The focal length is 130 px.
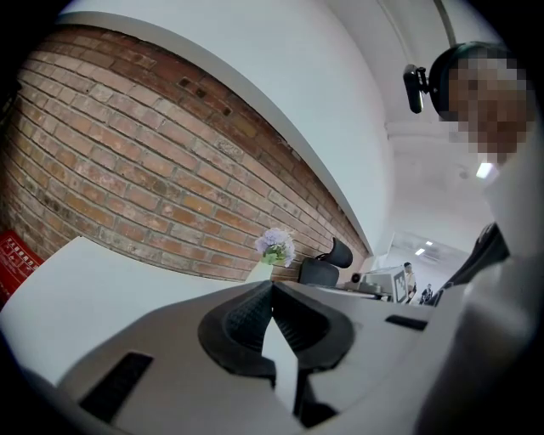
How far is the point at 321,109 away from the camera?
0.449 m

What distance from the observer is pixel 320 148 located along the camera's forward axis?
1.626 feet

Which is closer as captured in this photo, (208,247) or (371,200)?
(208,247)

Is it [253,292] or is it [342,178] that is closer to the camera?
[253,292]

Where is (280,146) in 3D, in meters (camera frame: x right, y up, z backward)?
(0.041, 0.330, -0.552)

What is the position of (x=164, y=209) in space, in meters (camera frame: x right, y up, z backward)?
(-0.361, 0.027, -0.357)

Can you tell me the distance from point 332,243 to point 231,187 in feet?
3.268

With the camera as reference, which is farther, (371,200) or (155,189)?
(371,200)

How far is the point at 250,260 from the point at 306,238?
1.332 ft

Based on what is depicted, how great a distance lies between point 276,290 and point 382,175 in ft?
5.874

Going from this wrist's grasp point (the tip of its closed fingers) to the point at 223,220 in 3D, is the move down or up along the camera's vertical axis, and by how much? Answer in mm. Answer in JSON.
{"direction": "up", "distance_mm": 41}

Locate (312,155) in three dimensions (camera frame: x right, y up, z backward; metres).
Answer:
(0.176, 0.273, -0.515)

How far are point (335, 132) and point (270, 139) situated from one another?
1.086ft

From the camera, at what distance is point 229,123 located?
404 millimetres

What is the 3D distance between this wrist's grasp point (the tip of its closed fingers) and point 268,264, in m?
0.309

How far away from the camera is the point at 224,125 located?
0.399 metres

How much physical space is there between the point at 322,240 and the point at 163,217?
3.249ft

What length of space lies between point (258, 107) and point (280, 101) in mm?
84

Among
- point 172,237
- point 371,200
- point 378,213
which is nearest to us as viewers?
point 172,237

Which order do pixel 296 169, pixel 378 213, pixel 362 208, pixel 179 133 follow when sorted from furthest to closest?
pixel 378 213
pixel 362 208
pixel 296 169
pixel 179 133

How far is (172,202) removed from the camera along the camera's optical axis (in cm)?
37.0

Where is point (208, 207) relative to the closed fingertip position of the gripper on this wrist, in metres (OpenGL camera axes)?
(-0.242, 0.089, -0.335)

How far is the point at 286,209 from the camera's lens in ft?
2.177

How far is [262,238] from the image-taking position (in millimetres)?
389

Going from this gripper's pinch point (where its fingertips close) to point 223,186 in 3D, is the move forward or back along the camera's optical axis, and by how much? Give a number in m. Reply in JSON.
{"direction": "forward", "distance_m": 0.350}

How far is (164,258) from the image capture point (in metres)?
0.383

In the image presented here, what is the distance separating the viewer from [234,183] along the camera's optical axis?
47.9cm
